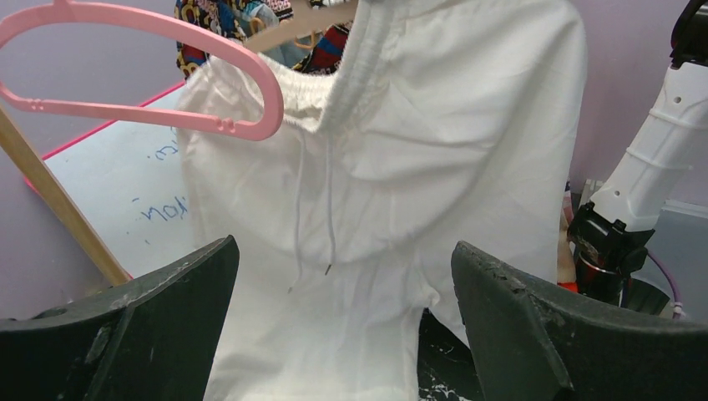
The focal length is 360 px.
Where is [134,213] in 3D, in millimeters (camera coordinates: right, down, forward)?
(-387, 17, 652)

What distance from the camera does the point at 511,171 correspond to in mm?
323

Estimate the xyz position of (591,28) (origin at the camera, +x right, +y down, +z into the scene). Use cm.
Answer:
(42.2, -30.3, 61.6)

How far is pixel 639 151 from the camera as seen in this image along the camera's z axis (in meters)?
0.428

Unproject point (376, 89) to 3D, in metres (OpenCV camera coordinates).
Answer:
(0.024, -0.097, 0.307)

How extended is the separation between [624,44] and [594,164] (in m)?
0.232

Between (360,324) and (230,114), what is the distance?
342 millimetres

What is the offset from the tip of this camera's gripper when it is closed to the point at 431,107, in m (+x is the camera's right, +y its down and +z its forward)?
(0.073, -0.099, 0.153)

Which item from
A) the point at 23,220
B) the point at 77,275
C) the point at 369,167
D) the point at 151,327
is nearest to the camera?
the point at 151,327

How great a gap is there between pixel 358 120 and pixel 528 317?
26.8cm

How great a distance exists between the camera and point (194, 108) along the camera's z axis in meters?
0.350

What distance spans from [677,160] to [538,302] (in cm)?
47.4

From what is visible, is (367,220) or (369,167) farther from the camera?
(367,220)

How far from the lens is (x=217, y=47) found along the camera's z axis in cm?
27.3

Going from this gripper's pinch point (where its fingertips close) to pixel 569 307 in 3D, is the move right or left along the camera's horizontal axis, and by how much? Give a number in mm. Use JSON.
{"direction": "right", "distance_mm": 52}

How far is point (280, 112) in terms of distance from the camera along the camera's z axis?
0.289 meters

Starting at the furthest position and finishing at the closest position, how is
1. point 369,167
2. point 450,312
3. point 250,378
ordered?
1. point 250,378
2. point 450,312
3. point 369,167

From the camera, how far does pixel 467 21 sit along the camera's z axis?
26.8 centimetres

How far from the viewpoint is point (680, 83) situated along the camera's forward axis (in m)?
0.382

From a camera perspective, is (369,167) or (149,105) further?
(149,105)

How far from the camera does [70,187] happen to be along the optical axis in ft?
1.980

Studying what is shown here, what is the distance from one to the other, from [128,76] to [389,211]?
0.605 m

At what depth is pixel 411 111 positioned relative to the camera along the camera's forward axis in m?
0.308

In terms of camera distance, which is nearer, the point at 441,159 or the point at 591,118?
the point at 441,159

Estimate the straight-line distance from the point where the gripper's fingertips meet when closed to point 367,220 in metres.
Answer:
0.258

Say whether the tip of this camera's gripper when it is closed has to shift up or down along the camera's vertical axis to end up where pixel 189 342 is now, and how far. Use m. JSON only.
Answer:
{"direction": "down", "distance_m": 0.023}

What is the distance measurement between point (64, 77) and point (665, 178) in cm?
89.0
